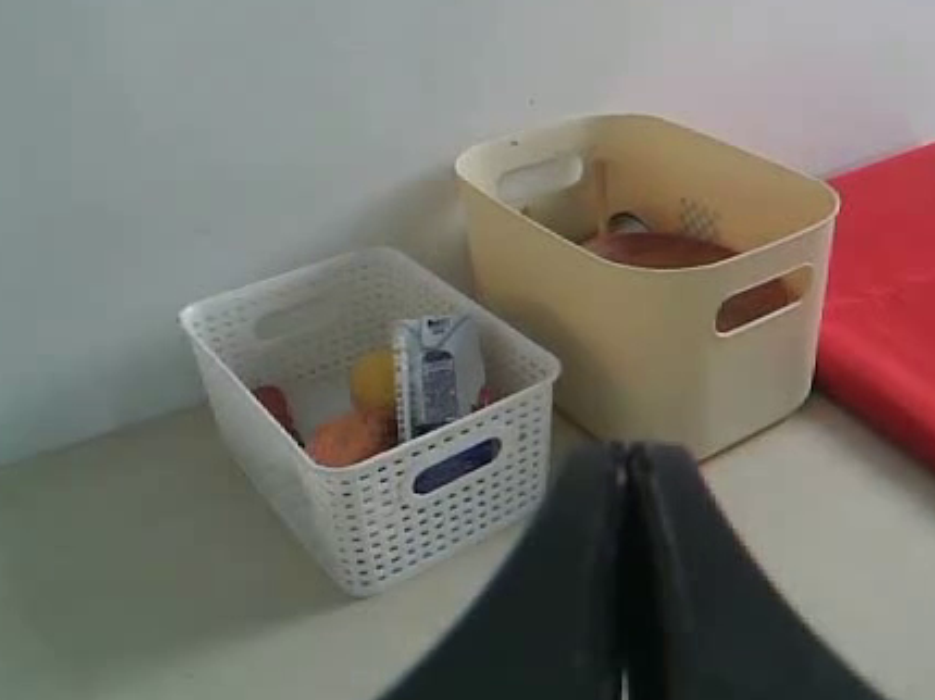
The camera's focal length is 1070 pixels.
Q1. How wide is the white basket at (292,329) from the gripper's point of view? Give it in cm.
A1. Roughly 17.4 centimetres

